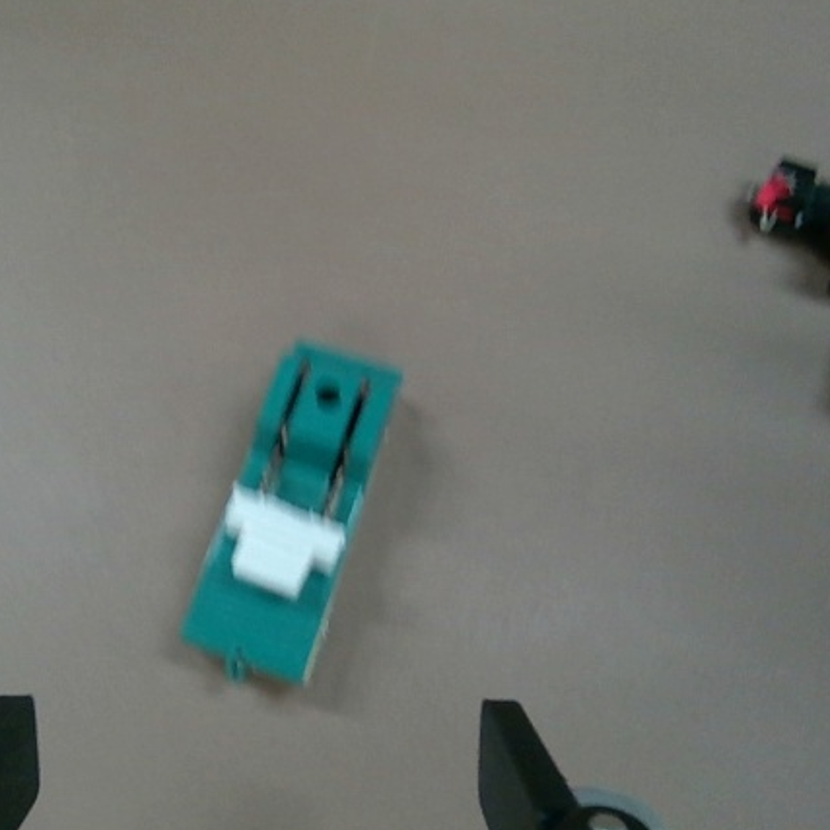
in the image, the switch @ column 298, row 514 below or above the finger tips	above
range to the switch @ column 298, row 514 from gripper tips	9.1 centimeters
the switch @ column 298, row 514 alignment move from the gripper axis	0.8 centimeters to the right / 3.7 centimeters up
